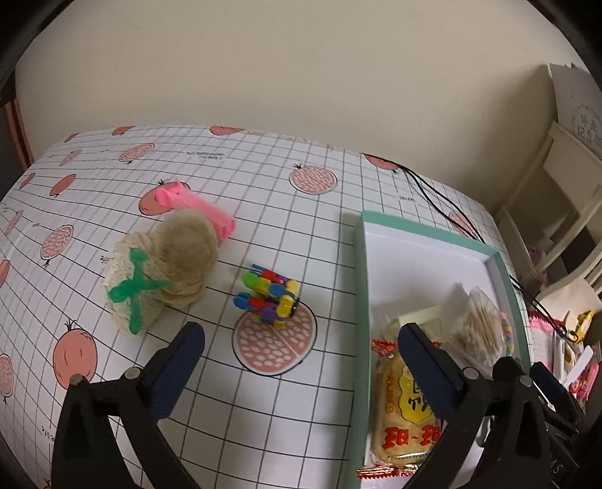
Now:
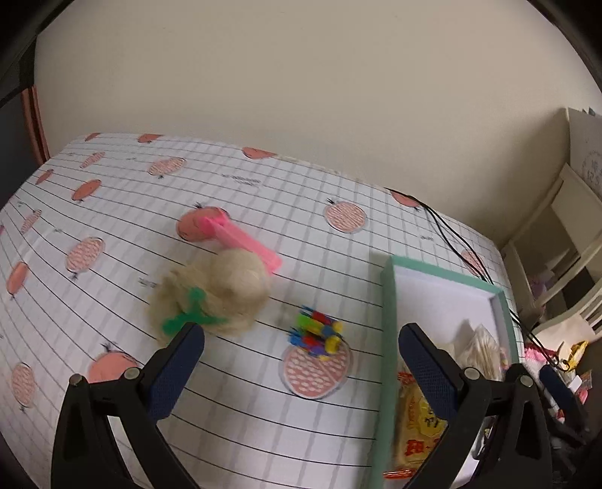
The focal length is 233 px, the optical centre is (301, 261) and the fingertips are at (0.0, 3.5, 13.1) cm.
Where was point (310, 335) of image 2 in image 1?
[261, 297]
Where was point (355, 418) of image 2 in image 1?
[324, 399]
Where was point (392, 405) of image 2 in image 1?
[368, 382]
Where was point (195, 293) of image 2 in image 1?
[139, 257]
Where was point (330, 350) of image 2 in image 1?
[283, 313]
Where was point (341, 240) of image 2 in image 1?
[307, 202]
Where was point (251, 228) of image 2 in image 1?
[210, 197]
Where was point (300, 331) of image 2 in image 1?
[248, 292]
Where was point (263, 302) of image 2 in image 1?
[213, 266]
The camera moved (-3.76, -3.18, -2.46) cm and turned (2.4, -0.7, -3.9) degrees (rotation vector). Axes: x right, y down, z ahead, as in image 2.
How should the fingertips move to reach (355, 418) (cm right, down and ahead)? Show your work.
Same point in image 1: (324, 399)
Lens distortion: too large to triangulate
Estimated depth ≈ 17.2 cm
Right of the camera ≈ 4.9 cm
Down from the camera ≈ 14.3 cm
Offset = (right, down, depth) − fingertips = (4.9, 14.3, 17.2) − (0.0, 3.5, 13.1) = (4.9, 10.8, 4.1) cm
Between the fingers? no
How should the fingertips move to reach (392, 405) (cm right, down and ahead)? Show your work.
Same point in image 1: (368, 382)
Lens distortion: too large to triangulate
Estimated depth ≈ 16.1 cm
Right of the camera ≈ 7.9 cm
Down from the camera ≈ 12.4 cm
Offset = (right, down, depth) − fingertips = (7.9, 12.4, 16.1) − (0.0, 3.5, 13.1) = (7.9, 8.9, 3.0) cm
Between the fingers? no
